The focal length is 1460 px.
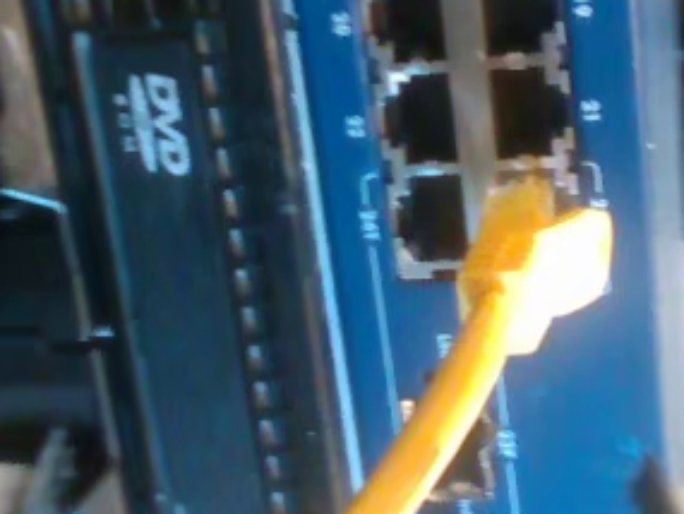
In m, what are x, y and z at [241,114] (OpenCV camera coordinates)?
(-0.013, -0.018, 0.186)

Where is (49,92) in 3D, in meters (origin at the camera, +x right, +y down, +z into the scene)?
(-0.038, -0.021, 0.188)

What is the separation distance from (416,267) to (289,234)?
19 mm

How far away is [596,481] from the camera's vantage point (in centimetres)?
20.7

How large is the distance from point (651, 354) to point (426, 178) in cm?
3.9

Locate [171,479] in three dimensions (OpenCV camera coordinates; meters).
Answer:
(-0.024, 0.031, 0.207)

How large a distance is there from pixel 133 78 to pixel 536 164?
53mm

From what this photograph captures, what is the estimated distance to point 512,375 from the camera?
0.203 metres

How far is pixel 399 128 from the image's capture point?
0.631 feet

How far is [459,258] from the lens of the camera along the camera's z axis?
0.198 m

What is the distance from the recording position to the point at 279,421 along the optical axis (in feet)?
0.663

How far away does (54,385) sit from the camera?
20.5 cm

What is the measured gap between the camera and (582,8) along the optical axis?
0.597 ft

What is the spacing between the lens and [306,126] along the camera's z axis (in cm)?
19.3

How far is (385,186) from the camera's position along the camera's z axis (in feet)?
0.642

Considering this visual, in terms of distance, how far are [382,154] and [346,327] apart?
0.026m

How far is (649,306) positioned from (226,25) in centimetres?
6.7

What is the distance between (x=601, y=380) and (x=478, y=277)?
0.137ft
